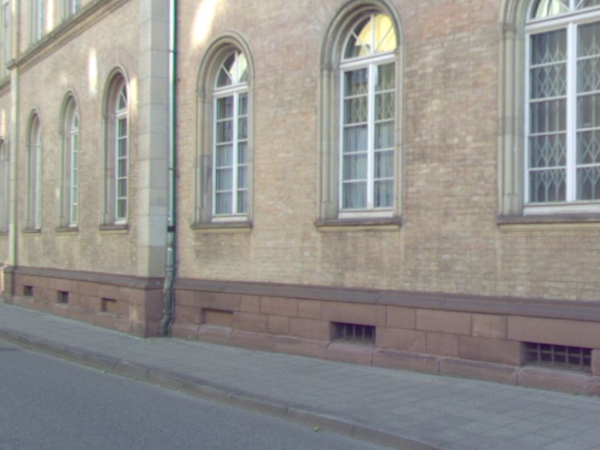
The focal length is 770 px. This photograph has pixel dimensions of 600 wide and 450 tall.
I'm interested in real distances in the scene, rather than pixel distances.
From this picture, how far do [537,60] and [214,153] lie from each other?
5.90 m

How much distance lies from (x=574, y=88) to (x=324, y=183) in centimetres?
374

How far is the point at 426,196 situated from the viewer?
352 inches

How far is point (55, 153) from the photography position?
1801cm

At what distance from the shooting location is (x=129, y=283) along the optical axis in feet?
43.8

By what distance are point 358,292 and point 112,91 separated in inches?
298

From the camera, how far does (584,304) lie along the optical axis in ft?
24.0

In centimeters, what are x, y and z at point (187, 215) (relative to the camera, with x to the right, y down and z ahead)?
(-175, -15, 1288)

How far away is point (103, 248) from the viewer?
1512 centimetres

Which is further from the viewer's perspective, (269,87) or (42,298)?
(42,298)

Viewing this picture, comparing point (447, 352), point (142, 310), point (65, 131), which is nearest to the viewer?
point (447, 352)

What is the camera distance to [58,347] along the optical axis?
41.3 ft

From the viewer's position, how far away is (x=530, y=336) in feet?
25.2

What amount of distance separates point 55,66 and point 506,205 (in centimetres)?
1288

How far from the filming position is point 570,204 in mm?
7698

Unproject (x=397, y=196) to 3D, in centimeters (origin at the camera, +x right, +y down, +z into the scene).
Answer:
(125, -36, 981)

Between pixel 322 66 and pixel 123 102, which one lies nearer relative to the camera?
pixel 322 66

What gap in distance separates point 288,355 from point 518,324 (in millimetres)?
3594

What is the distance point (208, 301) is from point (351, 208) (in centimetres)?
313

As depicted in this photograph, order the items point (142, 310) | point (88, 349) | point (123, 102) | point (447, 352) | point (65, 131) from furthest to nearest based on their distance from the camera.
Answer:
1. point (65, 131)
2. point (123, 102)
3. point (142, 310)
4. point (88, 349)
5. point (447, 352)

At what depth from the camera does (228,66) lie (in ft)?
42.4

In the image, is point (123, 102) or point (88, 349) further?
point (123, 102)

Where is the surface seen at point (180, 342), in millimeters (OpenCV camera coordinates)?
(-1774, 1750, 12253)
